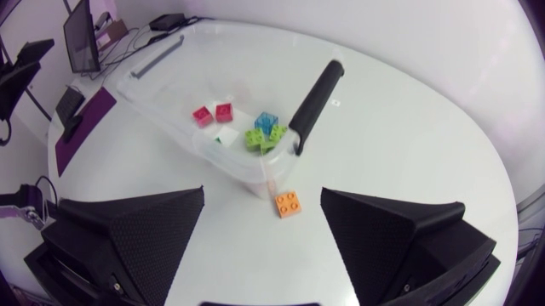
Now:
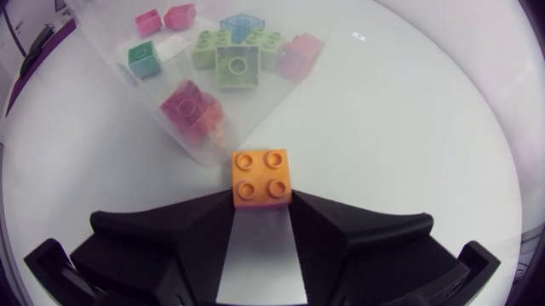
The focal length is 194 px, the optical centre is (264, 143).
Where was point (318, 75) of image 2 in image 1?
[310, 144]
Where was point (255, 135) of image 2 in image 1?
[284, 183]
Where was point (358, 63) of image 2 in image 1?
[333, 128]
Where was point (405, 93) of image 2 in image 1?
[365, 139]
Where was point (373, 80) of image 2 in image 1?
[343, 138]
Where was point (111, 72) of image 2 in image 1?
[190, 153]
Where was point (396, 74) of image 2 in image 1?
[360, 126]
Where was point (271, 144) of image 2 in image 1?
[291, 186]
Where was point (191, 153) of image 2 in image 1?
[257, 195]
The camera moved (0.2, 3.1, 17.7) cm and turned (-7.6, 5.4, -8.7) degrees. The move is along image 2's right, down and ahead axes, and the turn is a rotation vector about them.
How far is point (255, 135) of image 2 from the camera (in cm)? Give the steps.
Same point in image 1: (284, 183)
Lens distortion: small
Corrected for the turn = (284, 183) rotated by (7.6, -5.4, 8.7) degrees = (261, 158)
Disparity in y = 158 - 135 = 23 px
Pixels from centre = 158 - 143 = 15 px
Depth = (focal length * move down - pixels from centre * move ahead) / disparity = (194 * 3.1 - 15 * 17.7) / 23 = (601.4 - 265.5) / 23 = 335.9 / 23 = 14.6 cm
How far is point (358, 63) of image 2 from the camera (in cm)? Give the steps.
Same point in image 1: (333, 128)
Lens distortion: too large to triangulate
Estimated depth ≈ 18.5 cm
